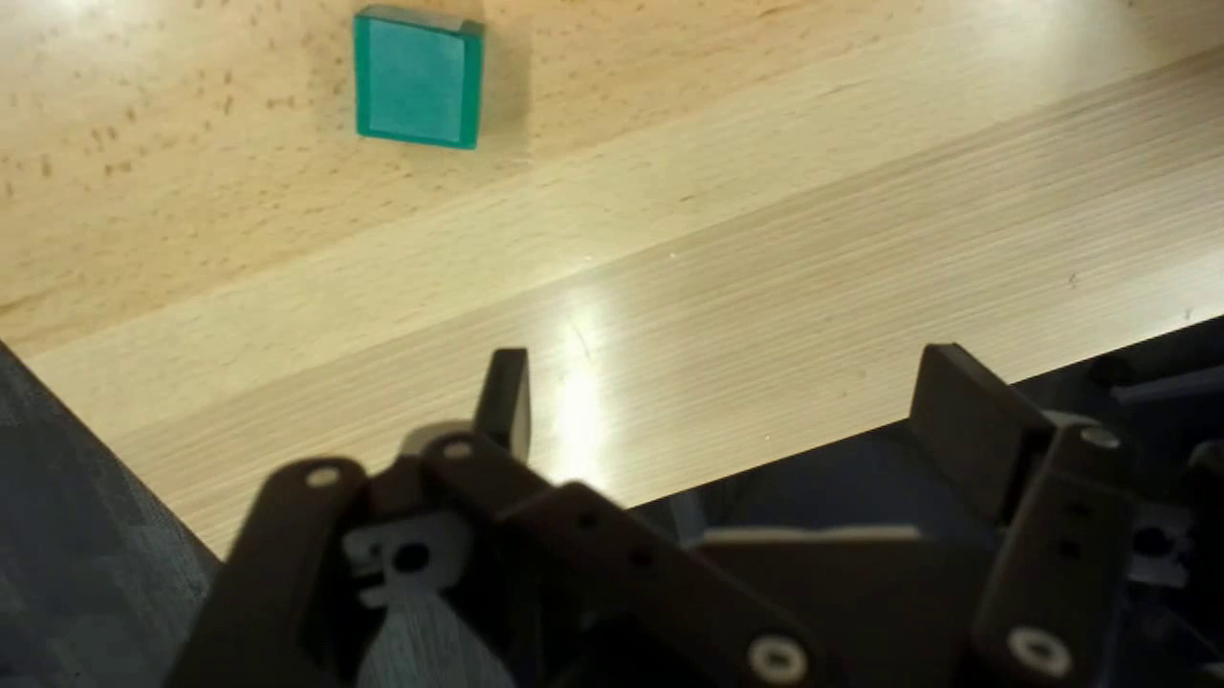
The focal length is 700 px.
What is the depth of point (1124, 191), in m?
0.266
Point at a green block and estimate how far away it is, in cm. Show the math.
Pixel: (418, 49)
Edges: (356, 73), (481, 79)
Size in the image = sqrt((481 - 356)^2 + (79 - 73)^2) = 125 px
Real size: about 3.4 cm
Depth = focal length * real size / size in the image = 700 * 3.4 / 125 = 19.0 cm
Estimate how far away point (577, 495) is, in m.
0.093
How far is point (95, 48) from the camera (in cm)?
20.5
